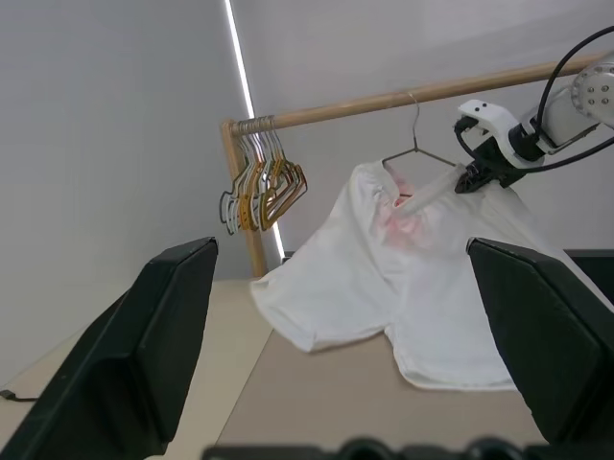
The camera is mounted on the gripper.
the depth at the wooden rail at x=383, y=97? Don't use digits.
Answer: Seven hundred eleven millimetres
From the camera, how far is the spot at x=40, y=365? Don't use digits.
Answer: Five hundred eighty millimetres
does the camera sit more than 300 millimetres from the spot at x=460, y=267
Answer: Yep
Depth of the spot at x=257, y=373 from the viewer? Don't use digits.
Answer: Four hundred seventy-four millimetres
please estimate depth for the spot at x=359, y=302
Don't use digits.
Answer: Five hundred forty-five millimetres
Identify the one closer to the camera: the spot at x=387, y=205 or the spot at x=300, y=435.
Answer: The spot at x=300, y=435
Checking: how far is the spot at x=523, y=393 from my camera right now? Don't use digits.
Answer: Seventy-nine millimetres
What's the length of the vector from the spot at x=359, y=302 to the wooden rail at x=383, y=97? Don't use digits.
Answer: Three hundred ninety-nine millimetres
